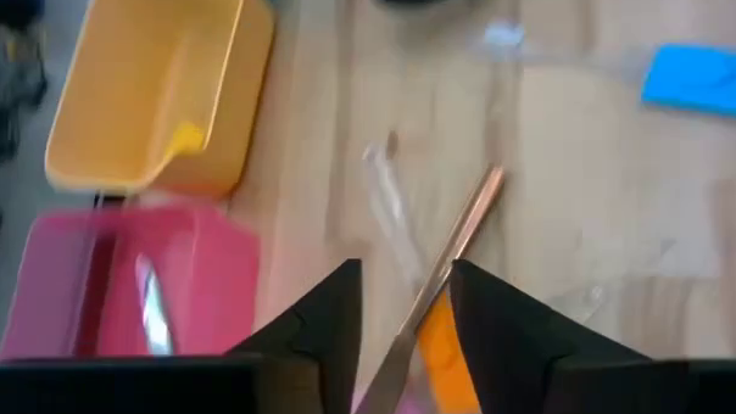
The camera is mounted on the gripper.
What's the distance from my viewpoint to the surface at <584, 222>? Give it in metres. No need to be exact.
0.21m

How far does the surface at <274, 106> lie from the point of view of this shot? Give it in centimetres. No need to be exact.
33cm

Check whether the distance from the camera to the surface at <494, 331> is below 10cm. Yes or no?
yes

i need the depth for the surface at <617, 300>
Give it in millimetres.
199mm

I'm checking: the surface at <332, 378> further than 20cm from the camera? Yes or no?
no

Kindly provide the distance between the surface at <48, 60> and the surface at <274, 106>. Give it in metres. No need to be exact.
2.82m

